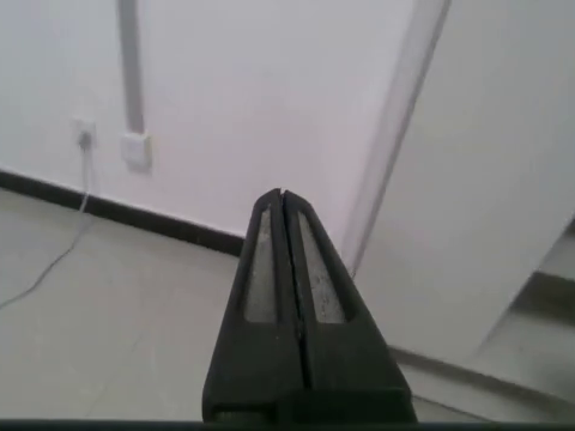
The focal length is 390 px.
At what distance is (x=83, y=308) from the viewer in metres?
0.917

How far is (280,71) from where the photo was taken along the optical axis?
0.846 m

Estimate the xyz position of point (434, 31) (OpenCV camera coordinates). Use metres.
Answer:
(0.177, -0.224, 0.493)

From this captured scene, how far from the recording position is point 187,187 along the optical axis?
1.048 m

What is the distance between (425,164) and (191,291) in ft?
2.188

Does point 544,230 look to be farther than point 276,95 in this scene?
No

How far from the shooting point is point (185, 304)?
3.157 feet

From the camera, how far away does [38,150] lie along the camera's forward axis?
1078 mm

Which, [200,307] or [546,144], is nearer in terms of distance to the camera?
[546,144]

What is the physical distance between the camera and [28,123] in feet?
3.389

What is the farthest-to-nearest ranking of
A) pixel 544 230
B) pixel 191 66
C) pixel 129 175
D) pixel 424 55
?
1. pixel 129 175
2. pixel 191 66
3. pixel 544 230
4. pixel 424 55

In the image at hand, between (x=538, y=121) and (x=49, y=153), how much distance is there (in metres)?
1.161

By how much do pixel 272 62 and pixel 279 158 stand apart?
0.221 metres

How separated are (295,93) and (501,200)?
46.7 cm

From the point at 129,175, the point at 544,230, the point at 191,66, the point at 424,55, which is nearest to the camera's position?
the point at 424,55

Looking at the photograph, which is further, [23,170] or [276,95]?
[23,170]

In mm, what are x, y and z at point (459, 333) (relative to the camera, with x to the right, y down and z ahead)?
(328, 228, 775)

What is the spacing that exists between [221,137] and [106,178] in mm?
399

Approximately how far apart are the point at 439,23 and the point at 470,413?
80.6cm

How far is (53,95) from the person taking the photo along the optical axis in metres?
0.970

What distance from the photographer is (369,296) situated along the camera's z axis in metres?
0.762

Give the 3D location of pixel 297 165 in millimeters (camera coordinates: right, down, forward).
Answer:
(20, -120, 952)

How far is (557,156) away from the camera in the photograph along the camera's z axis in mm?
555
